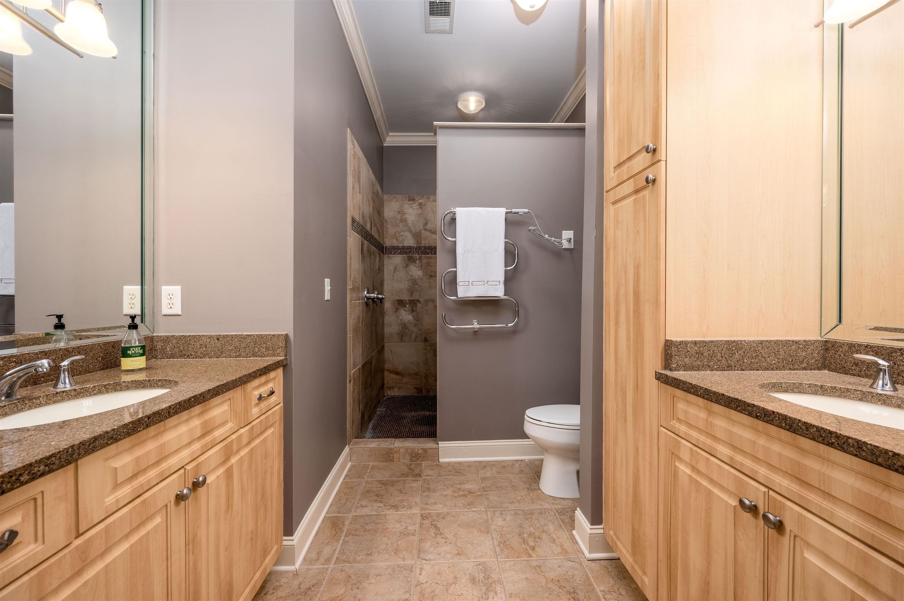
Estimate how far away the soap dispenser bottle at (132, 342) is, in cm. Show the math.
Opposite edges: (133, 315), (133, 369)
Physical size ≈ 17.2 cm
Size in pixels = 369 − 315 = 54 px
Focal length ≈ 380 px
Distance from the camera = focal length × physical size / size in pixels = 380 × 17.2 / 54 = 121.0 cm
